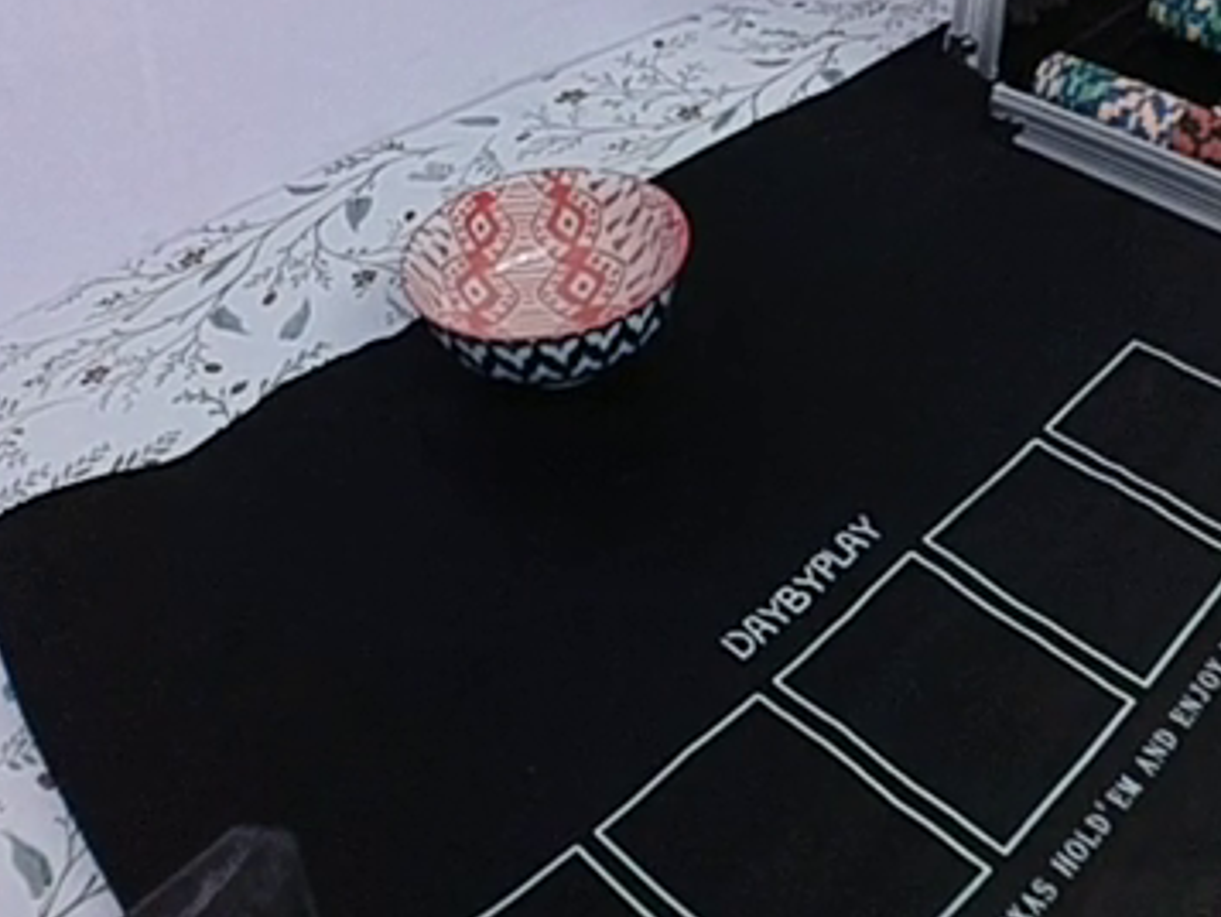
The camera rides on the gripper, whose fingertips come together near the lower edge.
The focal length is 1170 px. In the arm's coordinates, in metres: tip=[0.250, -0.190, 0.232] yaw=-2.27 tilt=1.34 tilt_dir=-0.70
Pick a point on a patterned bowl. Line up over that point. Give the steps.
Patterned bowl: pixel (545, 268)
Where the gripper would land: below the image
Error right in the image ≈ -0.101 m
Error up in the image ≈ 0.370 m
Image right, in the arm's axes = (cos(yaw), sin(yaw)) = (cos(-2.27), sin(-2.27)) = (-0.644, -0.765)
Image up, in the arm's axes = (-sin(yaw), cos(yaw)) = (0.765, -0.644)
Move = error right * image right + error up * image up = -0.101 * (-0.644, -0.765) + 0.370 * (0.765, -0.644) = (0.348, -0.161) m
Target = tip + move = (0.250, -0.190) + (0.348, -0.161) = (0.598, -0.351) m
Distance to move = sqrt(0.348^2 + (-0.161)^2) = 0.383 m
Lined up before the move (within 0.02 m)? 0.383 >= 0.02, so no
